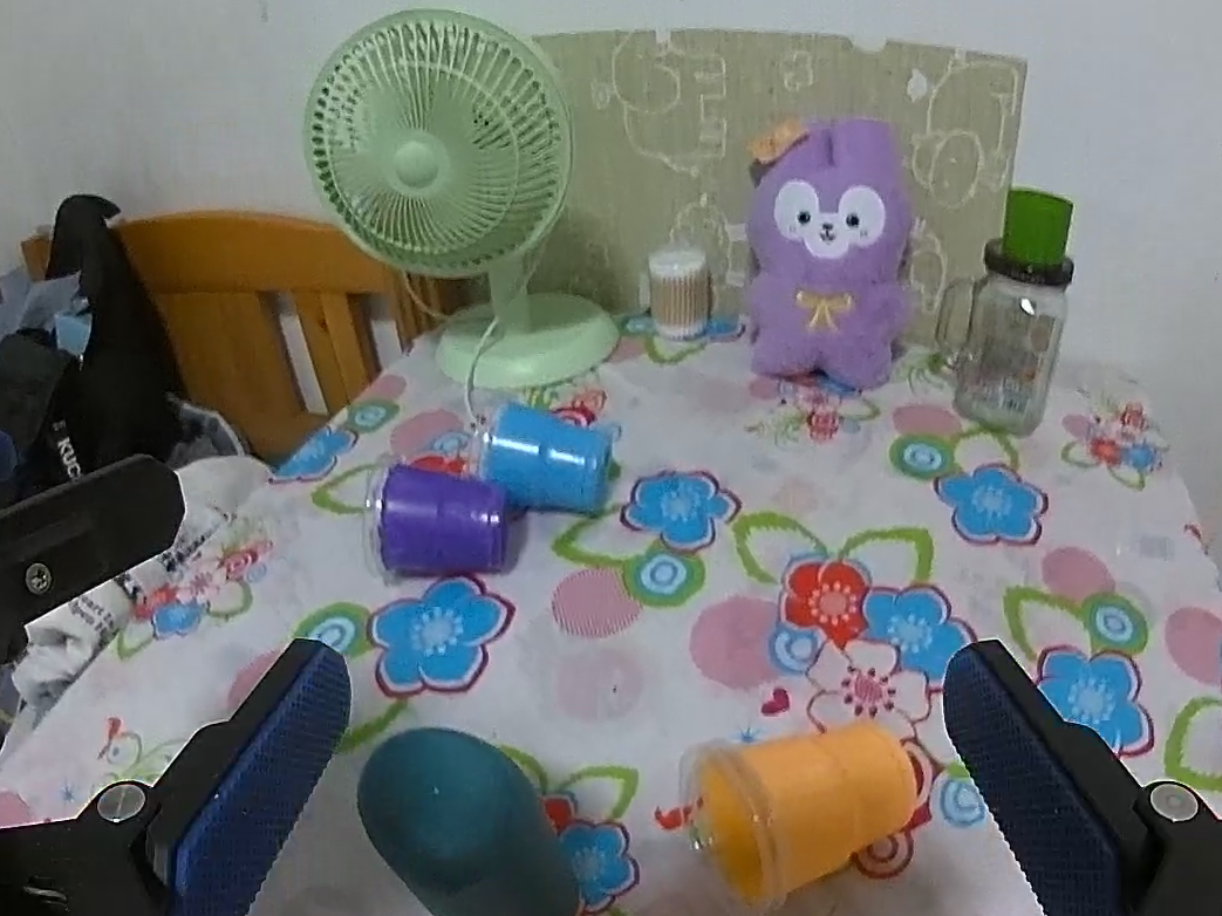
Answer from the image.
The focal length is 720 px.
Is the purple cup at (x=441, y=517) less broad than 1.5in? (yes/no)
No.
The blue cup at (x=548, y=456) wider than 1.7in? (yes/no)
Yes.
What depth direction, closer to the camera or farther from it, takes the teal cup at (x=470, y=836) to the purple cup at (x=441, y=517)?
Farther.
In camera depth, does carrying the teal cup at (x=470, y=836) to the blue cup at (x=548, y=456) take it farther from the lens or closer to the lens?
Farther.
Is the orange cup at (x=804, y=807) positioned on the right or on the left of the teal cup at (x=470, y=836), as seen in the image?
Right.
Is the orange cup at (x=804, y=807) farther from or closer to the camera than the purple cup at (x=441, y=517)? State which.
Closer.
